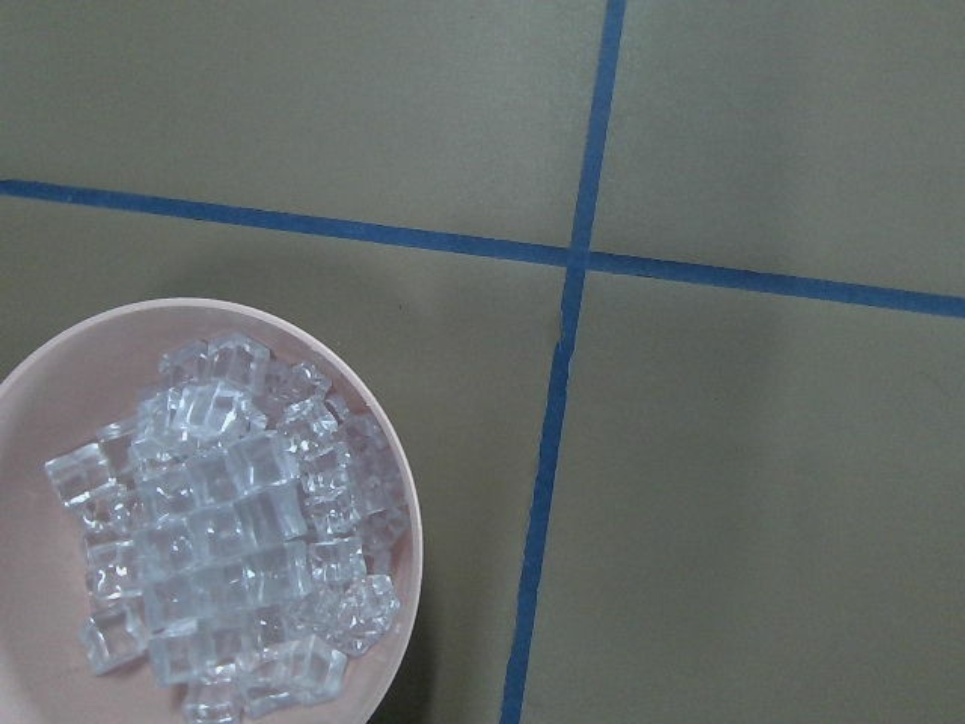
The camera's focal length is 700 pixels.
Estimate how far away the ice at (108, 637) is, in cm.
32.2
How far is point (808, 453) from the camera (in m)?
0.35
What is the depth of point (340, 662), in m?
0.31
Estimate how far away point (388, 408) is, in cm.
37.2
